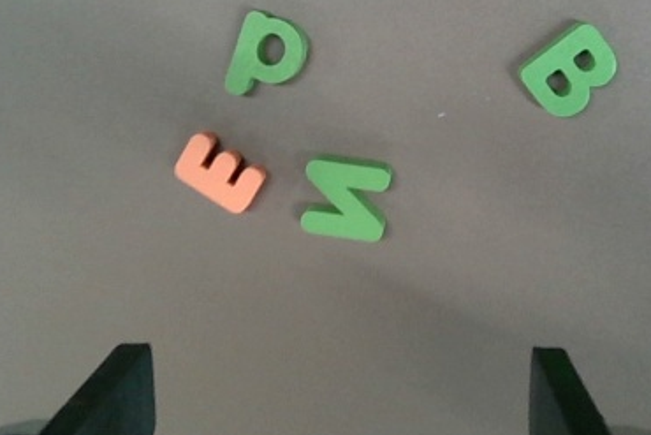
Swinging the camera right or left would put the orange letter seen at (212, 176) farther from the centre of view. Which is it?
Answer:
right
Someone meant to say 'the right one' of the orange letter seen at (212, 176) and the green letter seen at (583, 62), as the camera sees them, but said 'the left one' by mistake. Which did they intend, the green letter seen at (583, 62) or the orange letter seen at (212, 176)?
Answer:
the green letter
Turn the image a quarter turn anticlockwise: which of the green letter seen at (583, 62) or the orange letter seen at (212, 176) is then nearer the left-hand edge?
Answer:
the green letter
Reading the image from its top edge downward, does the orange letter seen at (212, 176) come after the green letter seen at (583, 62)?
Answer:
yes
